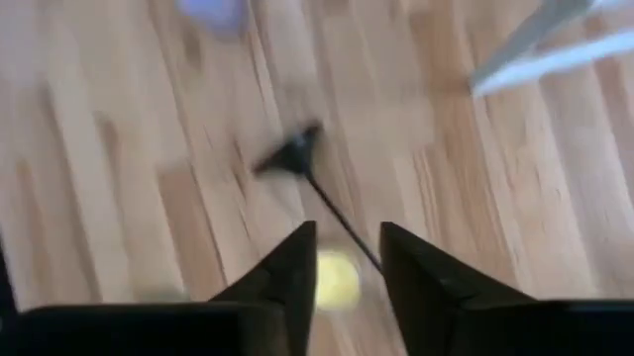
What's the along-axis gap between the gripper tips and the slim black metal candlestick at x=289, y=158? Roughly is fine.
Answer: 19 centimeters
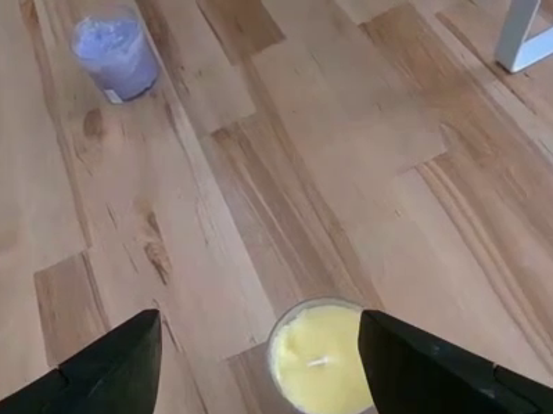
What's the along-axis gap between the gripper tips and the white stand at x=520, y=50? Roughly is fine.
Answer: 17 centimeters
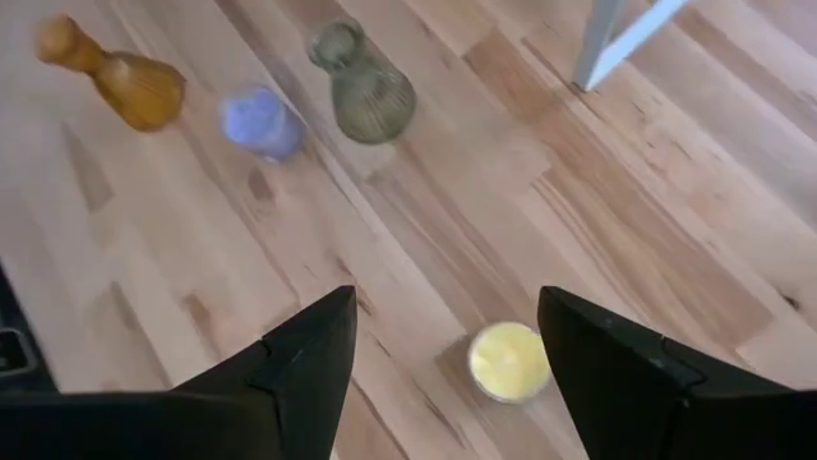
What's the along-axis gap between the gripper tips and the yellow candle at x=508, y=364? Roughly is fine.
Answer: 12 centimeters
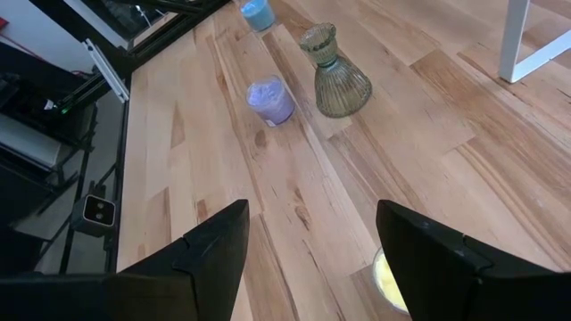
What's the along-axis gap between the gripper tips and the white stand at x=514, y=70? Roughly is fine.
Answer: 18 centimeters
